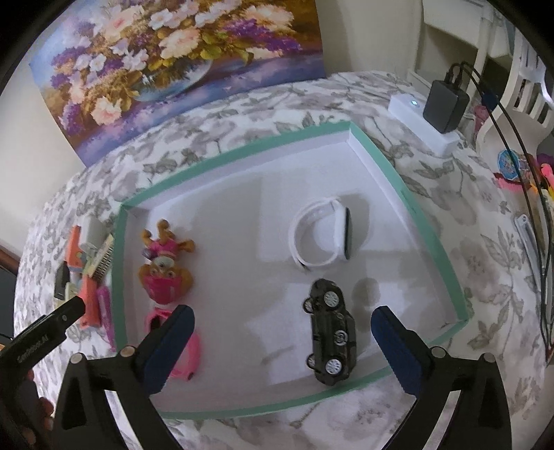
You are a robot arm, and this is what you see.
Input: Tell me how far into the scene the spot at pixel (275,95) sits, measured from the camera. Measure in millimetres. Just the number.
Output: 300
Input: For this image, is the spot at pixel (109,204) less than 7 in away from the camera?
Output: no
